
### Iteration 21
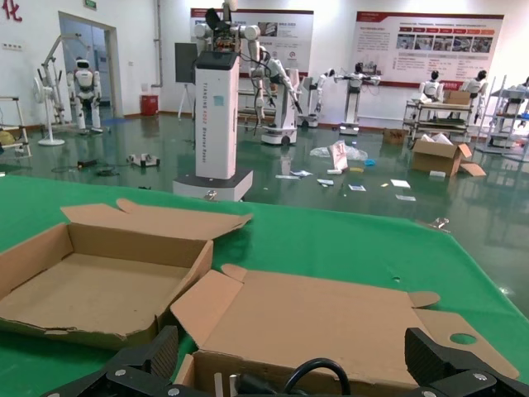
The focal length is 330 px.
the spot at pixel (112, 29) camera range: 588 cm
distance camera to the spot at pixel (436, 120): 574 cm

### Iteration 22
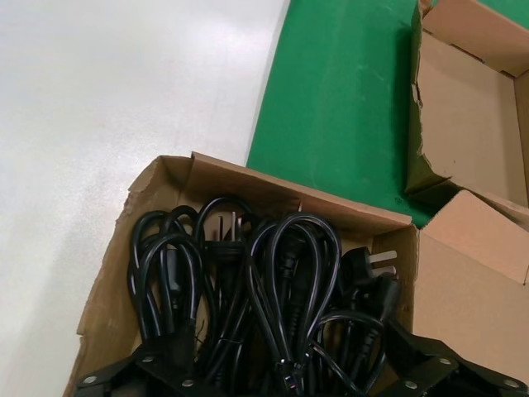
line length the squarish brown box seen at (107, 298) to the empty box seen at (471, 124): 43 cm
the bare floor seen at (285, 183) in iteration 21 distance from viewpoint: 359 cm

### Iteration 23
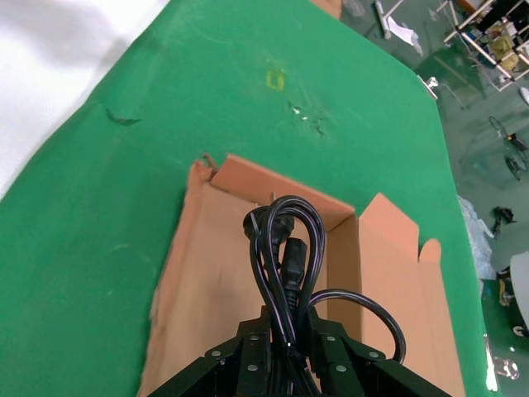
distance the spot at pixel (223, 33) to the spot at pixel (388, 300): 45 cm
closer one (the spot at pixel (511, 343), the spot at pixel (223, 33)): the spot at pixel (223, 33)
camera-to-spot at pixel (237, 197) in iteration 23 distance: 38 cm
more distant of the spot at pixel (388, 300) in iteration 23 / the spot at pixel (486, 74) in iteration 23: the spot at pixel (486, 74) in iteration 23
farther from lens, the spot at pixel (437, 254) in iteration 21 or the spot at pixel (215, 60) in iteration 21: the spot at pixel (215, 60) in iteration 21
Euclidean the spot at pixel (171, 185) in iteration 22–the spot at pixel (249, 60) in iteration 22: 16 cm
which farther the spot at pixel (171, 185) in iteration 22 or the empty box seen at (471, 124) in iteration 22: the empty box seen at (471, 124) in iteration 22
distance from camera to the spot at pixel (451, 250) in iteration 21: 63 cm
